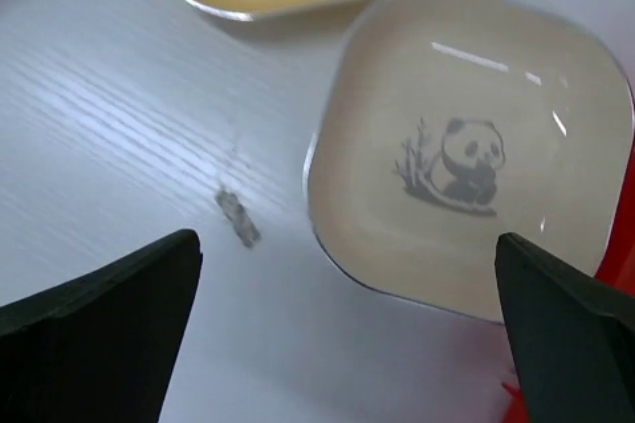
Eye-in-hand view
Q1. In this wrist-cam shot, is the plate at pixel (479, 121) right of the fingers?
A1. yes

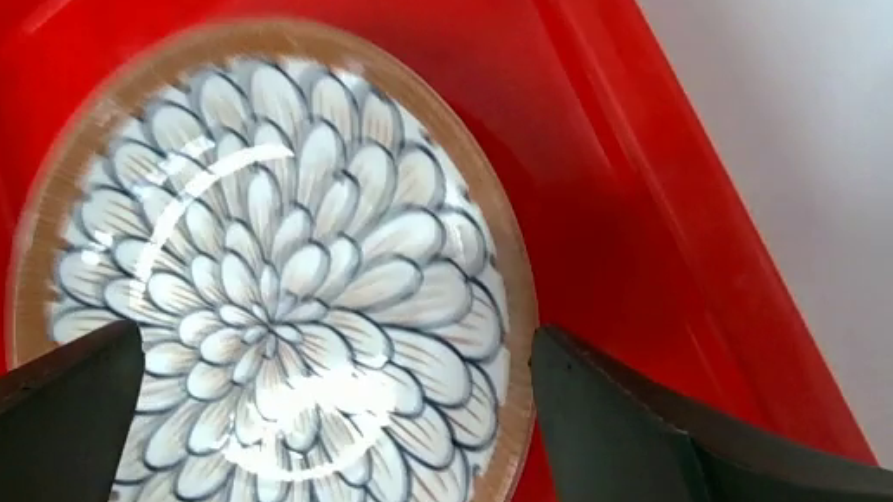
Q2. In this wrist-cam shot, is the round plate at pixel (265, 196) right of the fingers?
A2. no

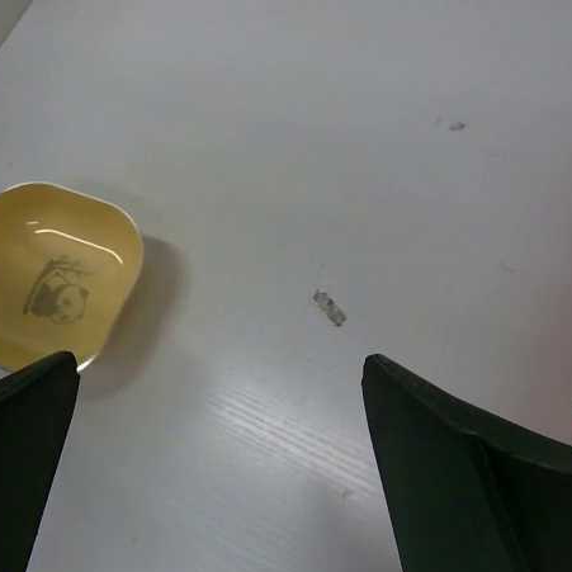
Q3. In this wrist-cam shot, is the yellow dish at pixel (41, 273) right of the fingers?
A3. no

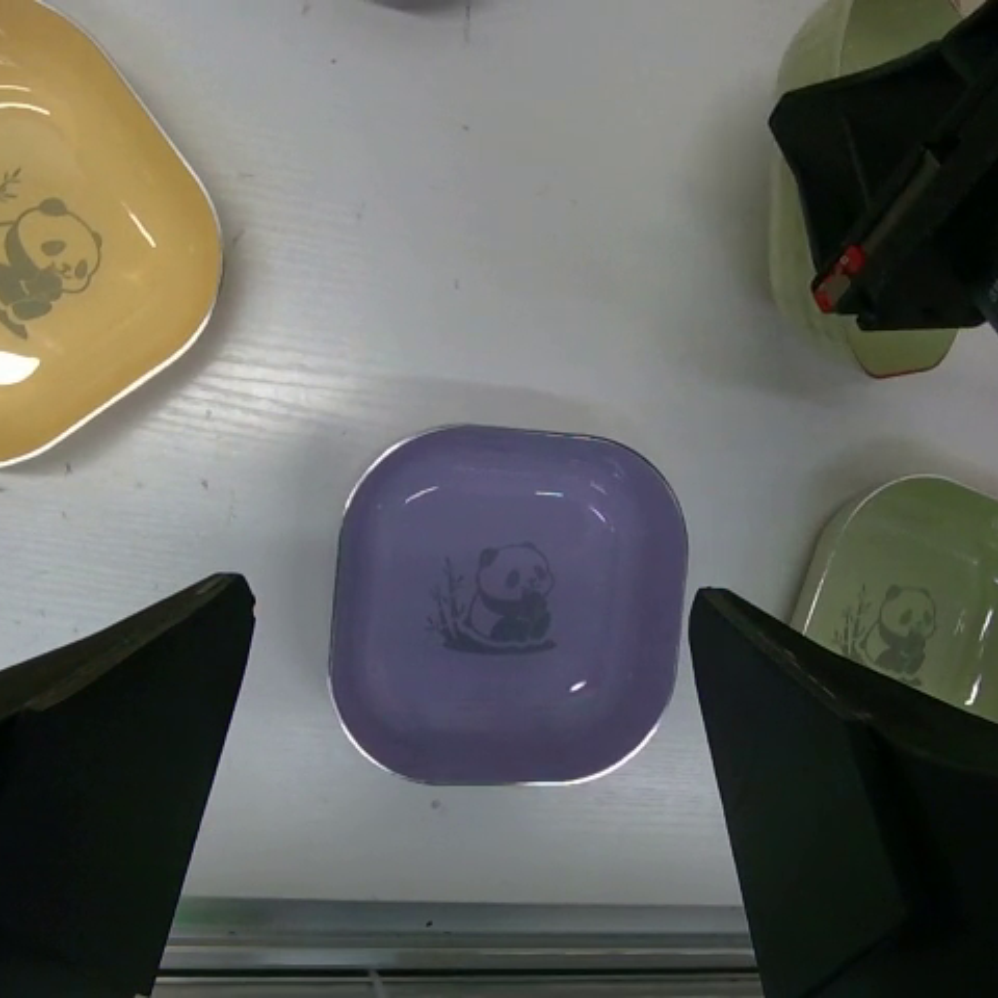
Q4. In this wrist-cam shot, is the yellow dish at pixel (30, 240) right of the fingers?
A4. no

